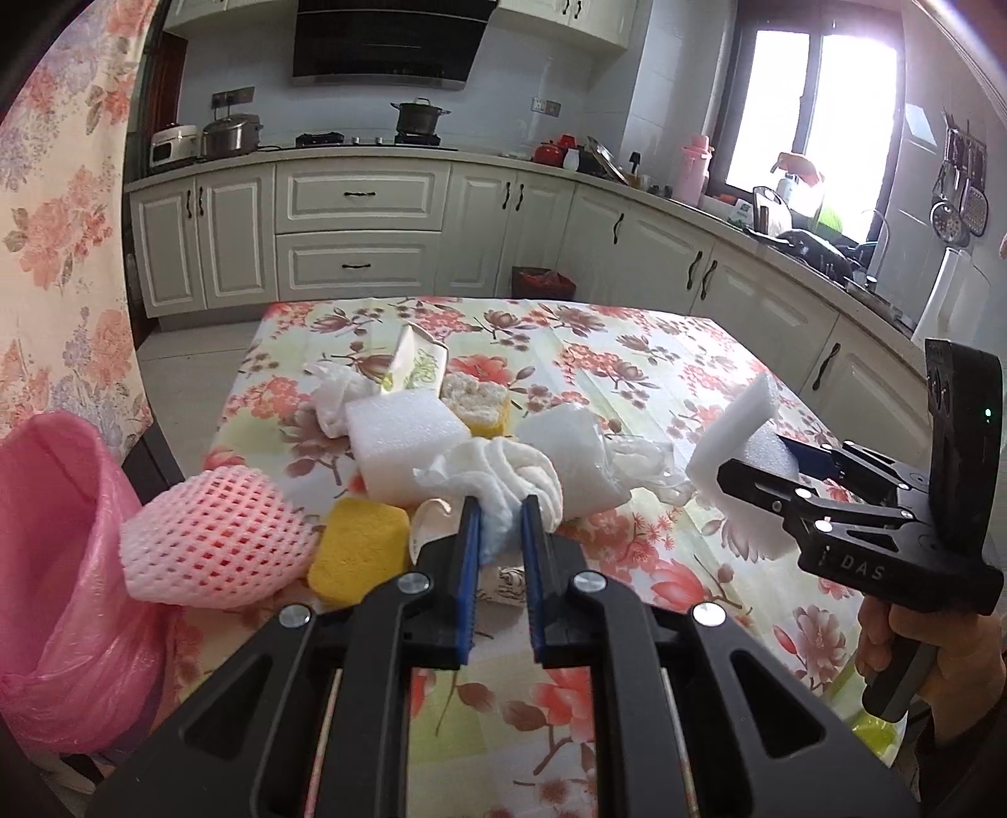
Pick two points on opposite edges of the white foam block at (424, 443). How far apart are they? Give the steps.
Real span ~ 7.1 cm
Opposite edges: (355, 460), (469, 433)
Apparent span = sqrt((469 - 355)**2 + (460 - 433)**2) = 117 px
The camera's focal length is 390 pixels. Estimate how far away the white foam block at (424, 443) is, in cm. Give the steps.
Distance from the camera = focal length * real span / apparent span = 390 * 7.1 / 117 = 23.7 cm
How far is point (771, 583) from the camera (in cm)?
24.4
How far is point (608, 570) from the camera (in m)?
0.245
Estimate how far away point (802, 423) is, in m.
0.462
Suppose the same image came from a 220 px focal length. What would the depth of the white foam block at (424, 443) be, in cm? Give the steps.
Distance from the camera = focal length * real span / apparent span = 220 * 7.1 / 117 = 13.4 cm
